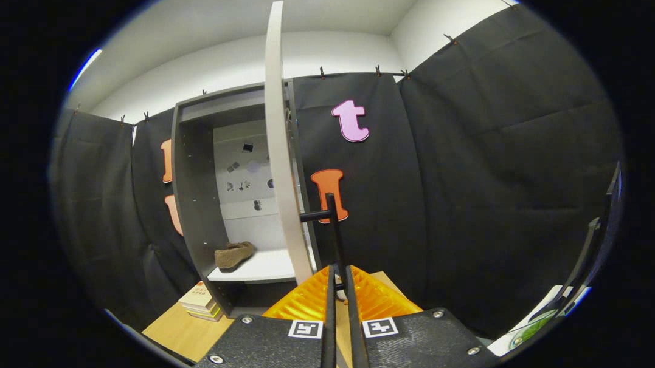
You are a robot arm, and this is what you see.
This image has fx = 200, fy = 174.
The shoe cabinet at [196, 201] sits 21 inches from the camera.
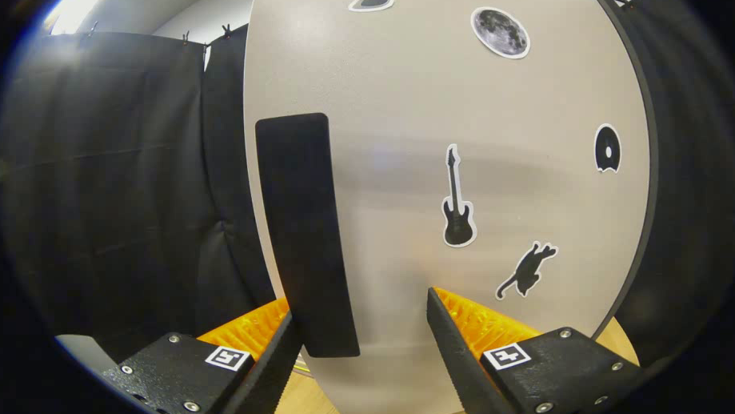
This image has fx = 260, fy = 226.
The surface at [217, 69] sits 32 inches from the camera.
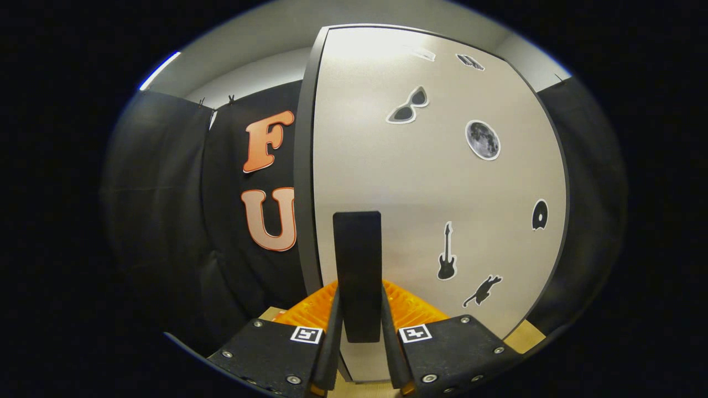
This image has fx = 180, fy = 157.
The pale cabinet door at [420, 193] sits 5 inches from the camera.
